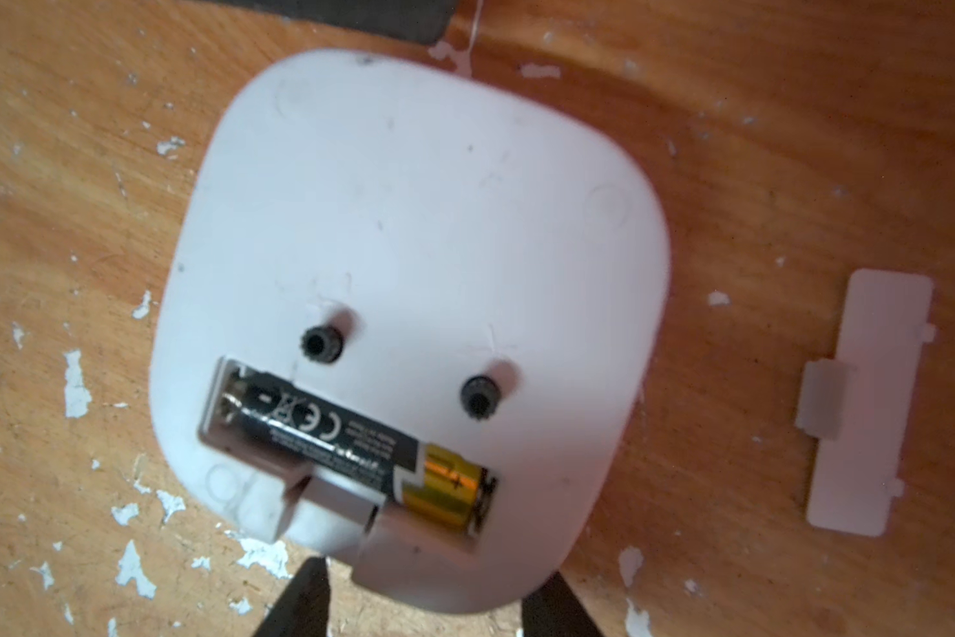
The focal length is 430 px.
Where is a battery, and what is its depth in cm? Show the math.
Pixel: (390, 466)
Edges: (221, 391), (488, 506)
Size in the image = √((488 − 221)² + (506 − 391)²) = 291 px
Actual size ≈ 5.4 cm
Depth = focal length × actual size ÷ size in the image = 430 × 5.4 ÷ 291 = 8.0 cm
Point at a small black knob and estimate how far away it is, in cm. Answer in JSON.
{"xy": [321, 339], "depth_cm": 7.8}
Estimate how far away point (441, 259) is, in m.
0.077
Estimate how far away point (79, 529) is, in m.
0.138
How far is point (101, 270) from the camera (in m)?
0.132
